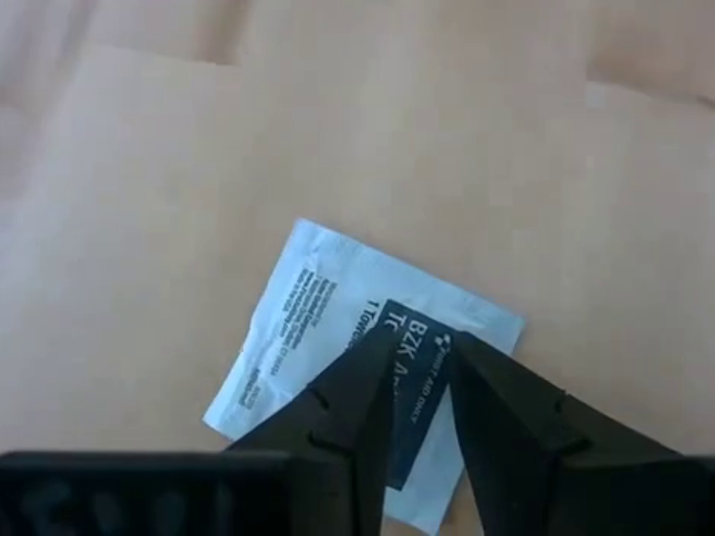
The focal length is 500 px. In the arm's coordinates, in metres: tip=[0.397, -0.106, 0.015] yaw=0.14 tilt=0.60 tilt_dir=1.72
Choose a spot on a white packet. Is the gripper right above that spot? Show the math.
White packet: pixel (340, 285)
Going straight down, the gripper lands at: (415, 351)
Offset right in the image ~ -0.017 m
Offset up in the image ~ 0.016 m
Image right, in the arm's axes = (cos(yaw), sin(yaw)) = (cos(0.14), sin(0.14)) = (0.990, 0.140)
Image up, in the arm's axes = (-sin(yaw), cos(yaw)) = (-0.140, 0.990)
Move = offset right * image right + offset up * image up = -0.017 * (0.990, 0.140) + 0.016 * (-0.140, 0.990) = (-0.019, 0.013) m
Target = tip + move = (0.397, -0.106) + (-0.019, 0.013) = (0.378, -0.093) m
Length of the move = sqrt((-0.019)**2 + 0.013**2) = 0.023 m
Lined up (within 0.02 m)? 0.023 >= 0.02, so no
